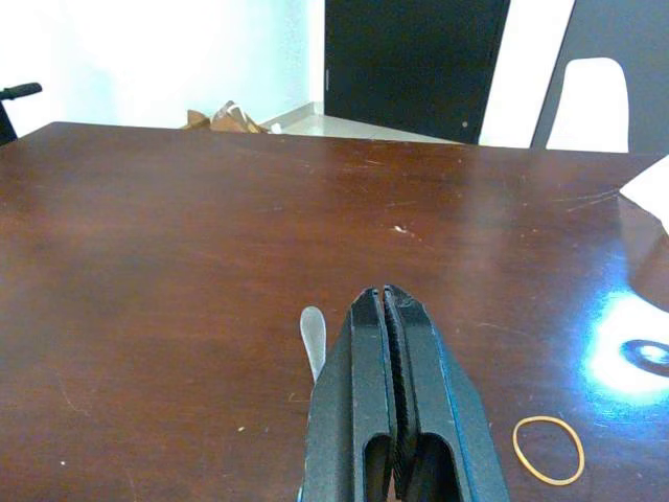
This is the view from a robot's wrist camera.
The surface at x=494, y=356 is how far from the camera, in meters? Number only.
0.286
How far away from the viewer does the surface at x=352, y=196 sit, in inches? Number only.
18.8
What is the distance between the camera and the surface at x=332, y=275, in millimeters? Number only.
354
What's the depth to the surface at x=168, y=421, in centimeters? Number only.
24.3
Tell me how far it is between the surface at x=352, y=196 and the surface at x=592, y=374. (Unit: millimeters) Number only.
287
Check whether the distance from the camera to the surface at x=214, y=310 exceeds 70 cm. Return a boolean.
false
